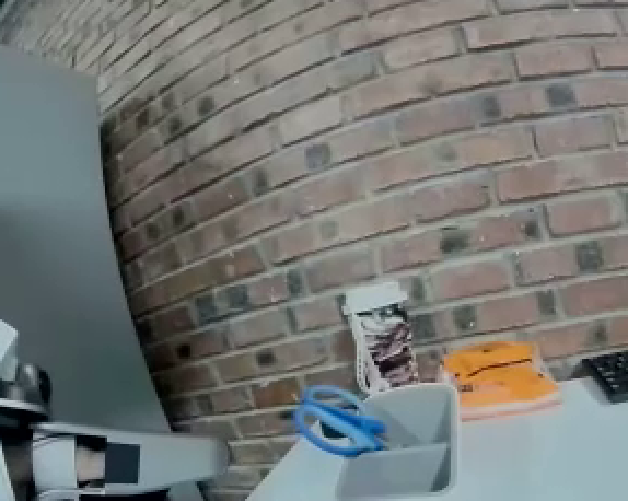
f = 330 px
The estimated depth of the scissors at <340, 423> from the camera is 246 millimetres.
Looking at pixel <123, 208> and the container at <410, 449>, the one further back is pixel <123, 208>.
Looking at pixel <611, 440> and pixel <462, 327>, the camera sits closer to pixel <611, 440>.
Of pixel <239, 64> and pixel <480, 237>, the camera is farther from pixel <239, 64>.
